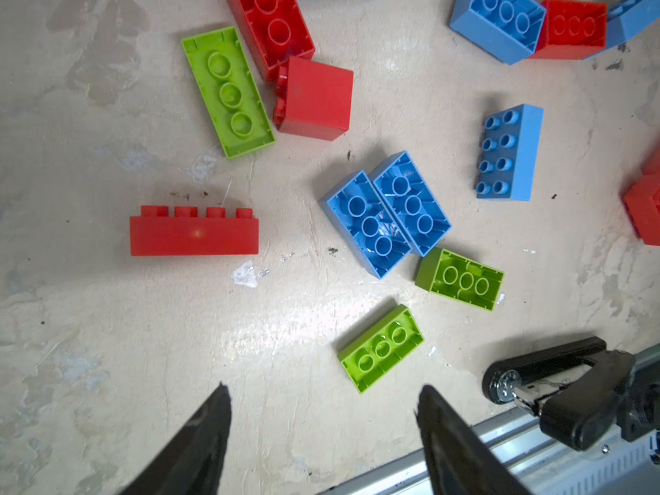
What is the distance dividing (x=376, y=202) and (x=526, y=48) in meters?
0.16

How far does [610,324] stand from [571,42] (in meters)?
0.27

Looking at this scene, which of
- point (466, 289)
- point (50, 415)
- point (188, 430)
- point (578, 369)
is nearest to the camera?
point (188, 430)

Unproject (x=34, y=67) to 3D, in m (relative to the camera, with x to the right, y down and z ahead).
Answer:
(-0.157, -0.090, 0.140)

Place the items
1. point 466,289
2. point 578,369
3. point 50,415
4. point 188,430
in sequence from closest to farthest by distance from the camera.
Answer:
point 188,430 → point 50,415 → point 466,289 → point 578,369

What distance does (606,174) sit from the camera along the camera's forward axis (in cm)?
27.9

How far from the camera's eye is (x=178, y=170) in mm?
168

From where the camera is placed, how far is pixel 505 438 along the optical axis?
28.6 cm

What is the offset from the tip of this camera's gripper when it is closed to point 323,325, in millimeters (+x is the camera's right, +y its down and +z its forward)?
(-2, 6, 114)

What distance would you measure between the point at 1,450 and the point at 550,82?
0.47 meters

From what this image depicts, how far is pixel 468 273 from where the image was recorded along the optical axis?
0.22 meters

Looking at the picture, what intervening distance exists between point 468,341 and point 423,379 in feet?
0.17

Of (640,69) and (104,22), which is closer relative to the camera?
(104,22)

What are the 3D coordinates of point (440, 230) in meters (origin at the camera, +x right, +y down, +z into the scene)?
(0.081, -0.012, 0.206)

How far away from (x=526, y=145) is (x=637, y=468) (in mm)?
421

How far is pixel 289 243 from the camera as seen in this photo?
0.19 m

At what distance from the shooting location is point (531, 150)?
207mm

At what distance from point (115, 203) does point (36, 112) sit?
57mm

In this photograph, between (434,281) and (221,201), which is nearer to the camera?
(221,201)

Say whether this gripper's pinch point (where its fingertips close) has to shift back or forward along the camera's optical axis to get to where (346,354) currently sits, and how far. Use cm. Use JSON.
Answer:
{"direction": "forward", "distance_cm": 10.9}

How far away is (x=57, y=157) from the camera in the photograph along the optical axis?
148mm

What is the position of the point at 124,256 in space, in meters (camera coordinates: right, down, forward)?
(-0.124, 0.005, 0.165)

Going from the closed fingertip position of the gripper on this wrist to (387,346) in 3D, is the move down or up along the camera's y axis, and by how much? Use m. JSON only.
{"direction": "down", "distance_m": 0.023}

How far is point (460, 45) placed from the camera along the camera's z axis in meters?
0.21

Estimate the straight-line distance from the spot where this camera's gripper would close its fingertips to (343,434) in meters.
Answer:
0.16

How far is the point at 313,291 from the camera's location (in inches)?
8.03

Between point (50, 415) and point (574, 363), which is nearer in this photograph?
point (50, 415)
